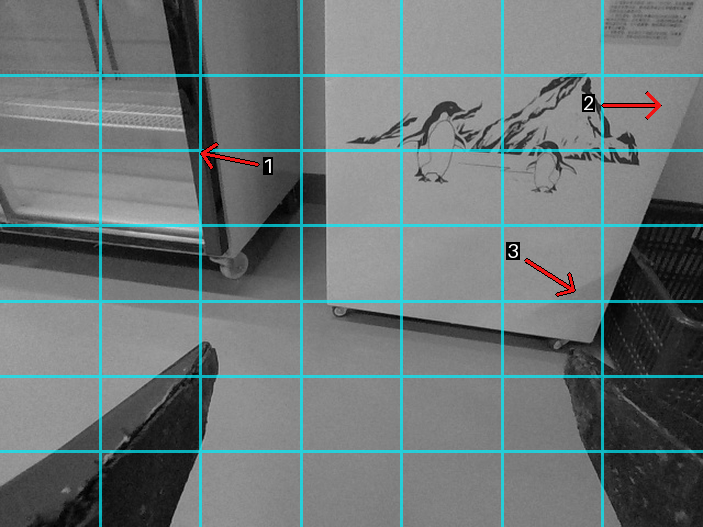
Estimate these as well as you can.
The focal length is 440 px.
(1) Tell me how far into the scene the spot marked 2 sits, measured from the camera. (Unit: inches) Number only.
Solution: 22.8
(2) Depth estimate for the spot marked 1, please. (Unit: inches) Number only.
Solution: 30.3
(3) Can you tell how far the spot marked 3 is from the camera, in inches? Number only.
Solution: 29.6
